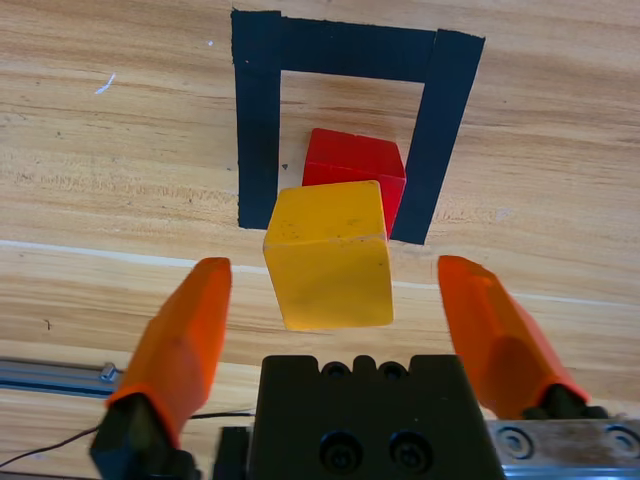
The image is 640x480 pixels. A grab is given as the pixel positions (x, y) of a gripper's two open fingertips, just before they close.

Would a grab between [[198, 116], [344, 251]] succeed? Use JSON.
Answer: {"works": false, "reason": "finger_hits_object"}

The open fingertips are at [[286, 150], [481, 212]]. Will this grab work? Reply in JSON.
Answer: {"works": false, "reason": "slips"}

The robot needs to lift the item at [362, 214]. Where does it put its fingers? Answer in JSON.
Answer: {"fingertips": [[251, 231], [416, 235]]}

